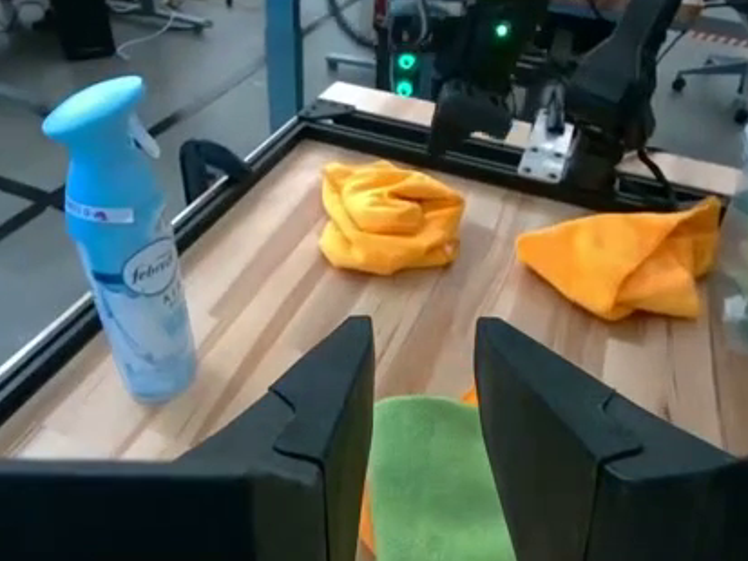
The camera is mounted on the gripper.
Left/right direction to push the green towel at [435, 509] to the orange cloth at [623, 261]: right.
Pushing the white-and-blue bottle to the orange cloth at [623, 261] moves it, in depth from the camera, farther
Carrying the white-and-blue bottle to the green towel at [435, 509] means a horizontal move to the right in the frame.
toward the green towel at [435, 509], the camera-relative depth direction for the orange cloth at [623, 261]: closer
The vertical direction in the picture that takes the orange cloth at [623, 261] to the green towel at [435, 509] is down.
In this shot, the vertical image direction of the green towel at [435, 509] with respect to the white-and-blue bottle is down.
